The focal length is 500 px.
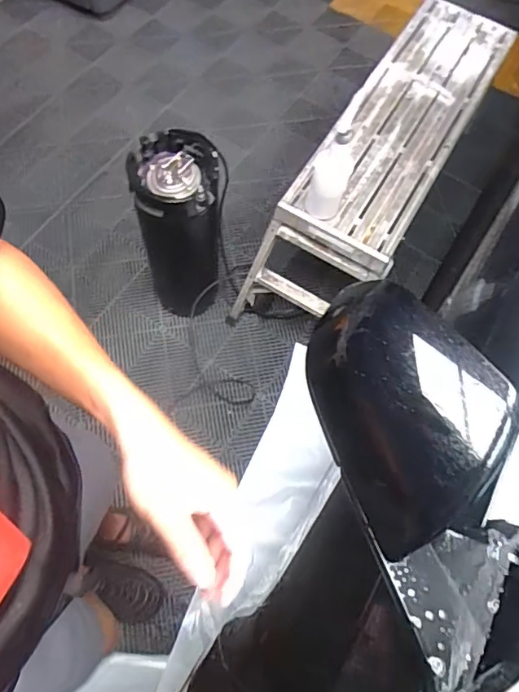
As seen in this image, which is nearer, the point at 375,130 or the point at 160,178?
the point at 160,178

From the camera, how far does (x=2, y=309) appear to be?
0.420 metres

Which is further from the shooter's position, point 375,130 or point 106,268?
point 106,268

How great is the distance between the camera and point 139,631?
1355mm

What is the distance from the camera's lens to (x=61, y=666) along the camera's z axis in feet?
2.042

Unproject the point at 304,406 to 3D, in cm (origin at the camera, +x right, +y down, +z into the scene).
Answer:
(14.0, 18.9, 160.0)

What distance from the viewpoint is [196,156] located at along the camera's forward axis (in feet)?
3.852

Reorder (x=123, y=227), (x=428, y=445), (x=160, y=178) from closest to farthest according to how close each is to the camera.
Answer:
(x=428, y=445), (x=160, y=178), (x=123, y=227)

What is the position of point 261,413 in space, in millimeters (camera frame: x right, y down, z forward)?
(6, 210, 1580)

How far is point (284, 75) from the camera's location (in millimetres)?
1997

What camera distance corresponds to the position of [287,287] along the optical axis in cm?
143.6

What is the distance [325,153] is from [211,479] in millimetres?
1006

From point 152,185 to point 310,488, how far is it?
37.46 inches

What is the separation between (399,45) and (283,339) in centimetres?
93.1

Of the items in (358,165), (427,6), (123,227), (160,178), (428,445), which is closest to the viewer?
(428,445)

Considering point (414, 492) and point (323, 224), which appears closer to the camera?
point (414, 492)

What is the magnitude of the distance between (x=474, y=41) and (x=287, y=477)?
1.385m

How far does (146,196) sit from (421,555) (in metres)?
0.935

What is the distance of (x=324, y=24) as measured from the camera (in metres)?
2.121

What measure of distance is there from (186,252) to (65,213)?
78.0cm

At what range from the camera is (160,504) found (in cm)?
38.6

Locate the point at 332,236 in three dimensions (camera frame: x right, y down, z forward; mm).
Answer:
(179, -269, 1224)

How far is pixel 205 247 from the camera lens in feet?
4.494
